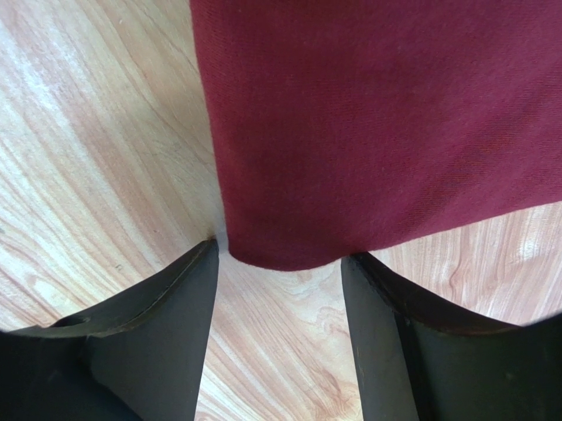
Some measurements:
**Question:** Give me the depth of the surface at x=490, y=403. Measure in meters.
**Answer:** 0.050 m

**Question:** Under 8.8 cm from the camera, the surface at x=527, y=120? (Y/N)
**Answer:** N

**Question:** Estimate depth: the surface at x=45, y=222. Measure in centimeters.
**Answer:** 12.6 cm

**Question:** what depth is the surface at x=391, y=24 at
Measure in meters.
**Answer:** 0.100 m

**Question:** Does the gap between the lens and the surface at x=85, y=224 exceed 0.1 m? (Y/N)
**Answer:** Y

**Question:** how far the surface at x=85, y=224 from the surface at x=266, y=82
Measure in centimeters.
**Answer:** 8.0 cm

